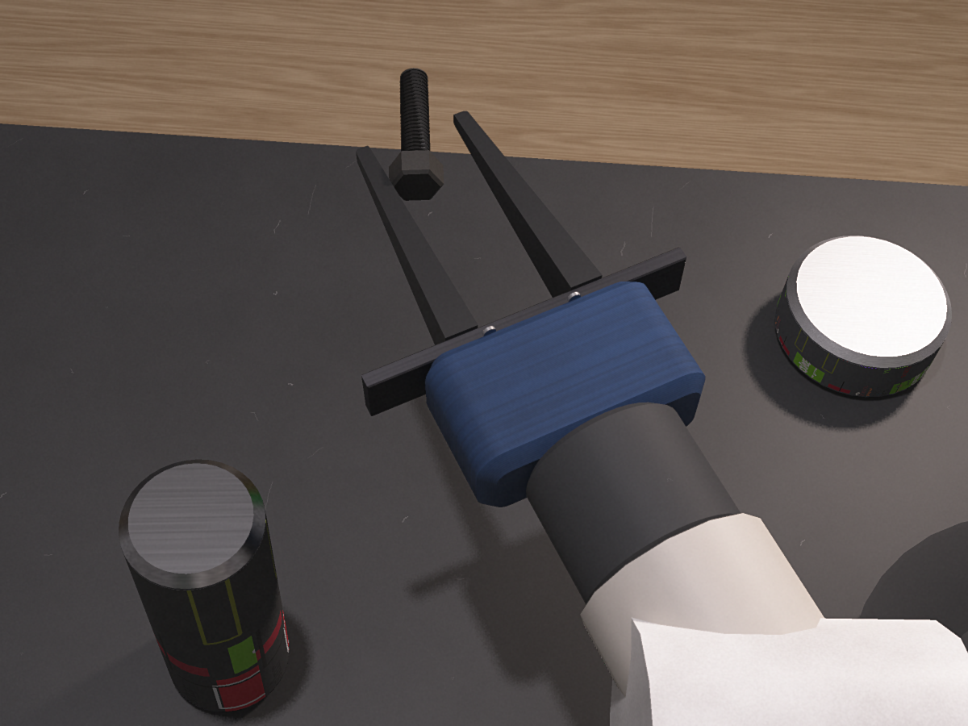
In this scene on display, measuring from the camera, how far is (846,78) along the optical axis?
1746 millimetres

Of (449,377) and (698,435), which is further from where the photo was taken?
(698,435)

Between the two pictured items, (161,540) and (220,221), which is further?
(220,221)

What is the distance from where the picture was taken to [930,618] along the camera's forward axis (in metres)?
0.616

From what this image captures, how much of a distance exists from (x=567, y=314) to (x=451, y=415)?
2.21 inches

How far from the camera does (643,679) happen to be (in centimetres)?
39.0

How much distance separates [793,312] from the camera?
2.246ft

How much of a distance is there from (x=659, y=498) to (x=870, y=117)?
1.400 m

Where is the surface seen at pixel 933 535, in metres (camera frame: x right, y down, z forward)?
(0.211, 0.081, 0.631)

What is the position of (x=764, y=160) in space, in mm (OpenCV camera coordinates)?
(345, -250, 1657)

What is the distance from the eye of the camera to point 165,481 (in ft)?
1.628

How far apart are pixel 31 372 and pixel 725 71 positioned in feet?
4.112

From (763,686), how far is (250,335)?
0.389 meters

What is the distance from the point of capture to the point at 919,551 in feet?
2.054

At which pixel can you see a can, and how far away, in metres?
(207, 582), 0.478 metres

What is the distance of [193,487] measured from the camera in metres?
0.495

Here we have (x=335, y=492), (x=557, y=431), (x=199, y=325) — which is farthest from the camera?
(x=199, y=325)

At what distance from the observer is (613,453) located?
435 mm
